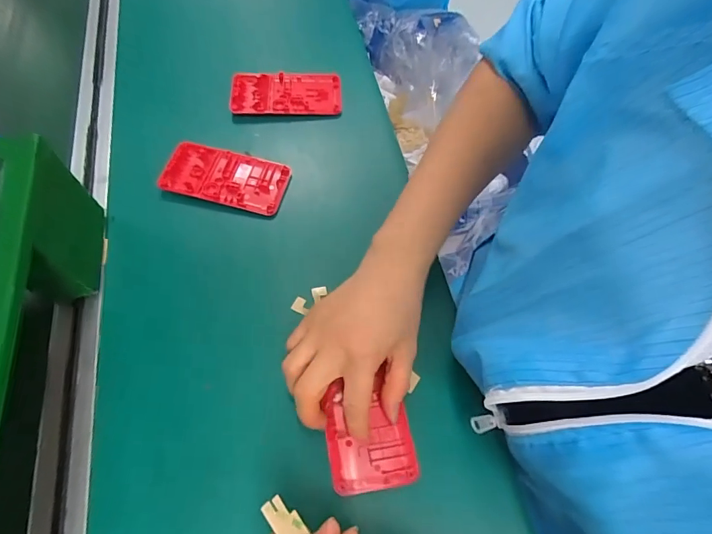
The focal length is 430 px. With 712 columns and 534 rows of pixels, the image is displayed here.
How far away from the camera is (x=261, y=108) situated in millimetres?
468

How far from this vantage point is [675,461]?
182mm

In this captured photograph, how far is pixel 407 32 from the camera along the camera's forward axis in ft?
2.559

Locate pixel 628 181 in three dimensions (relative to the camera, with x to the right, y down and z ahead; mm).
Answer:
(134, -42, 222)

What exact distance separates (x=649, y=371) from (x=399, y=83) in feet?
2.369

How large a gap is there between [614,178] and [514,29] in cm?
16.6

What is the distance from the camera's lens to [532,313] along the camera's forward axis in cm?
25.6

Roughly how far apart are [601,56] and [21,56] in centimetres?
137.6

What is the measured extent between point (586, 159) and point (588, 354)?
10.8 cm

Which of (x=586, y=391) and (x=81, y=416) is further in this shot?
(x=81, y=416)

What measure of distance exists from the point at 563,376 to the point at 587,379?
11 mm

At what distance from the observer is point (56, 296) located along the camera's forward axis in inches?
13.77

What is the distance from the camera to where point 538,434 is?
232 millimetres

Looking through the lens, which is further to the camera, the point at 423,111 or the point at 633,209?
the point at 423,111

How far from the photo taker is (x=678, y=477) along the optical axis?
183 millimetres

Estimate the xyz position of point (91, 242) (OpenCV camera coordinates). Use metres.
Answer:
(-0.234, -0.022, 0.363)

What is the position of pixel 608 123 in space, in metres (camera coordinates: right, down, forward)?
(0.131, -0.075, 0.232)

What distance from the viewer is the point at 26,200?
287 millimetres

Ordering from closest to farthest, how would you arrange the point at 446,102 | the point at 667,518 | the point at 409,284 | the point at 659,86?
the point at 667,518 < the point at 659,86 < the point at 409,284 < the point at 446,102

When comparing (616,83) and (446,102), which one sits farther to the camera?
(446,102)

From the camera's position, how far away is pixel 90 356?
0.350 m

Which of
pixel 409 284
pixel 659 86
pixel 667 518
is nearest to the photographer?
pixel 667 518

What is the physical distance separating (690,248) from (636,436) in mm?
83
